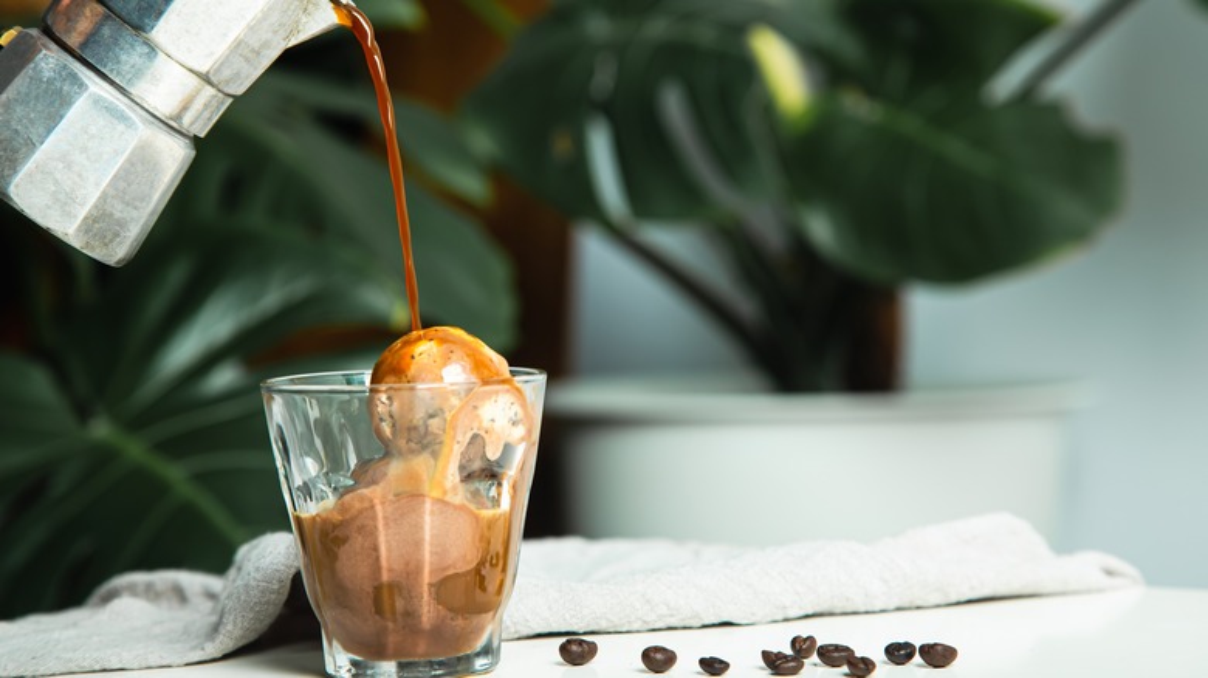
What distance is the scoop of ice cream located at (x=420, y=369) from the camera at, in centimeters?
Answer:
56.3cm.
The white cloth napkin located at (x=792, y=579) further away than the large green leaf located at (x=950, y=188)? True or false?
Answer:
False.
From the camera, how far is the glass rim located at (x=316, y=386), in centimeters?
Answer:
55.4cm.
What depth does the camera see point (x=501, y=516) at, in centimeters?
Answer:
56.5cm.
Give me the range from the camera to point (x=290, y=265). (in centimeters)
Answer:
100.7cm.
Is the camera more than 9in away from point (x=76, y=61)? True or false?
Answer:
True.
